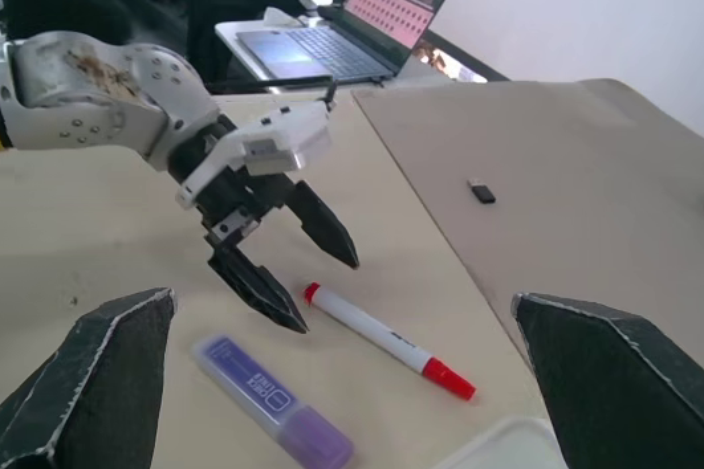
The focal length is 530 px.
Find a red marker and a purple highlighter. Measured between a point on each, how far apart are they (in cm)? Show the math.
Red marker: pixel (352, 315), depth: about 35.1 cm
Purple highlighter: pixel (318, 447), depth: about 27.4 cm
Offset across the image: about 6.4 cm
Depth offset = 35.1 - 27.4 = 7.7 cm
Total distance = sqrt(offset across the image^2 + depth offset^2) = sqrt(6.4^2 + 7.7^2) = 10.0 cm
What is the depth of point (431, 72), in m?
1.149
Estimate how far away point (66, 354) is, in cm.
6.9
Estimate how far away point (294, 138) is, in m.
0.274
